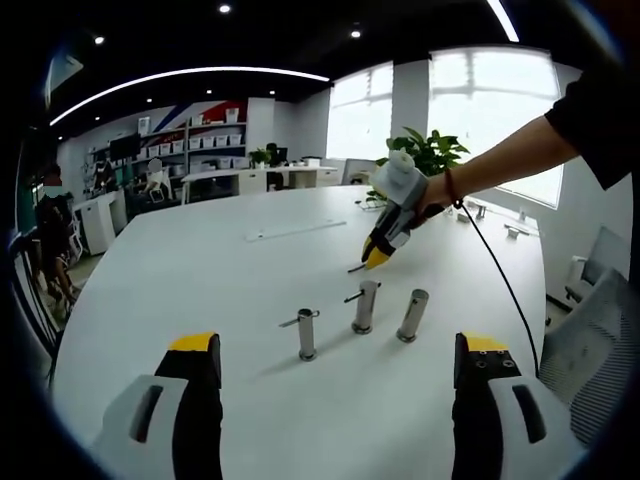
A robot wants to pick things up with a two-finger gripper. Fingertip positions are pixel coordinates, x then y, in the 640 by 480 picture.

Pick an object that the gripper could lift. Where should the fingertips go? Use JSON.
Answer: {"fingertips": [[342, 301], [383, 318]]}

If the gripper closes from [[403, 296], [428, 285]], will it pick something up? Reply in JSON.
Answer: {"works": false, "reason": "misses"}

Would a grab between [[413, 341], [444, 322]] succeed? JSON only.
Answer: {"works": false, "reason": "misses"}

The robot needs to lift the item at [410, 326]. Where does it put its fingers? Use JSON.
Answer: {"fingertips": [[396, 309], [430, 320]]}

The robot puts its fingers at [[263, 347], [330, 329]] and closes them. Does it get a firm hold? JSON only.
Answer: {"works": true}

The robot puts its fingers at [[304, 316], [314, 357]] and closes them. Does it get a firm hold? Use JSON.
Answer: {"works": true}

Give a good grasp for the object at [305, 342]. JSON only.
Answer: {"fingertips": [[282, 359], [313, 320]]}

